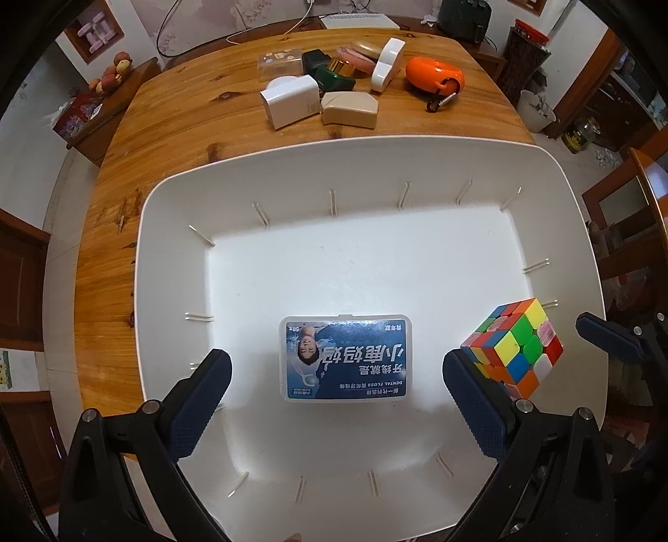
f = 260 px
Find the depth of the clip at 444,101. 22.8 centimeters
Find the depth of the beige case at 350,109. 21.4 centimeters
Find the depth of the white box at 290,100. 20.5 centimeters
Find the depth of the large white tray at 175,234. 16.0 centimeters
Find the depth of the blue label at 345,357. 15.7 centimeters
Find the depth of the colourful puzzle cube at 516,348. 13.4 centimeters
